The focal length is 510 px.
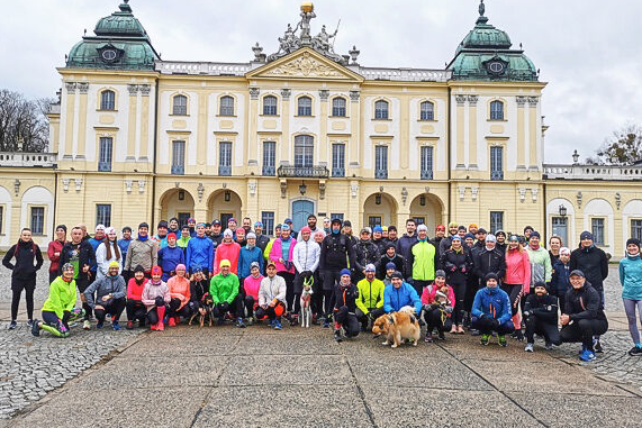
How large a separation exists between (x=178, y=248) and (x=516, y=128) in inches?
1081

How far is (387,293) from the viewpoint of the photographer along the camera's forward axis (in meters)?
8.06

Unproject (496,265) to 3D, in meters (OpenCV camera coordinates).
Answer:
(2.92, 0.86, 8.45)

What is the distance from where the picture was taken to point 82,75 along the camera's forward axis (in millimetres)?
30312

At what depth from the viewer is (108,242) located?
354 inches

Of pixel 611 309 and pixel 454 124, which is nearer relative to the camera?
pixel 611 309

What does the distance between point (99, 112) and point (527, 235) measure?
28093mm

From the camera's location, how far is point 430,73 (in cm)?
3250

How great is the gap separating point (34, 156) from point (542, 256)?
31.1 m

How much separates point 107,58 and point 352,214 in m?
17.8

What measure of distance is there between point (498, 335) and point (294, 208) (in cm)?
2380

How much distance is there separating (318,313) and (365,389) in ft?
14.2

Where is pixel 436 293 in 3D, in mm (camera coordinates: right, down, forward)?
(1808, 1245, 7936)

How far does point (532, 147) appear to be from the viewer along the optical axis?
31.6 meters

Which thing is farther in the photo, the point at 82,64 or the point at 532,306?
the point at 82,64

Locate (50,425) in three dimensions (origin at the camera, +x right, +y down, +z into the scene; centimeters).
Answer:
(-224, 175, 418)

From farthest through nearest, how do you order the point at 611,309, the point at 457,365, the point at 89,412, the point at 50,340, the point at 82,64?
the point at 82,64 > the point at 611,309 > the point at 50,340 > the point at 457,365 > the point at 89,412

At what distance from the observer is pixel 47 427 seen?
13.6 feet

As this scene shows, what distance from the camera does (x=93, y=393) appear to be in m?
5.01

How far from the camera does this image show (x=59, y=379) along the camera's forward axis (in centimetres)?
558

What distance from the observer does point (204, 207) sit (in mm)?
30911

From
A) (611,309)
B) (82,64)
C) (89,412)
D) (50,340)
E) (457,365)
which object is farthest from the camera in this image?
(82,64)
